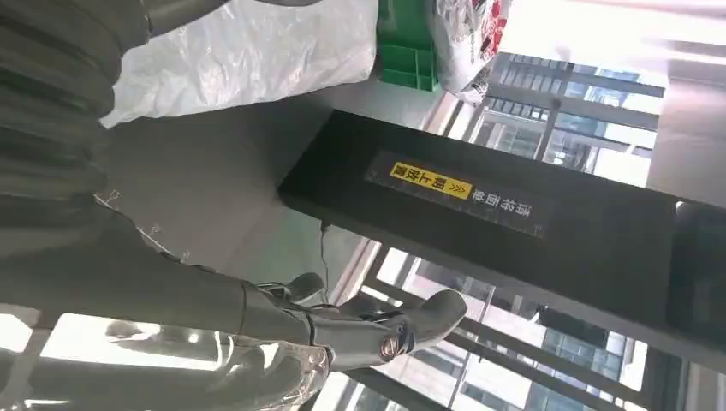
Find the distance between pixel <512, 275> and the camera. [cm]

~36.5 cm

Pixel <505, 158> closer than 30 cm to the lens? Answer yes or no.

no

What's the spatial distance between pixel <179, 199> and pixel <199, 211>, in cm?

~3.2 cm

